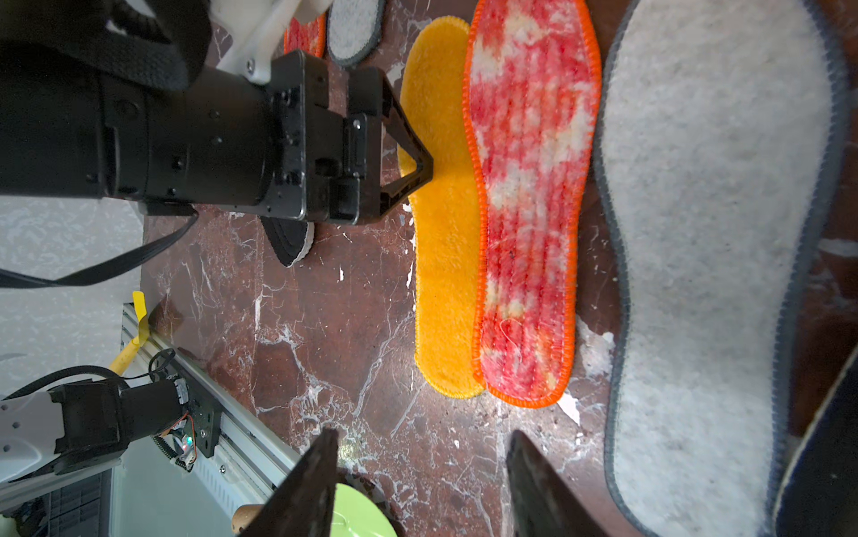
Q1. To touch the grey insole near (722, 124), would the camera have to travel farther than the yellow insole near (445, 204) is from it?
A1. no

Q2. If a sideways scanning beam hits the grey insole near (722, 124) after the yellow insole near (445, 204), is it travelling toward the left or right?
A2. right

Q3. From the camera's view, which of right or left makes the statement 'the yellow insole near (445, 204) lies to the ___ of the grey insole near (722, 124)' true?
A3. left

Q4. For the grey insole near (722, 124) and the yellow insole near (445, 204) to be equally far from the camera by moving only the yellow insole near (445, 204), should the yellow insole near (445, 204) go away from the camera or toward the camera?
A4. toward the camera

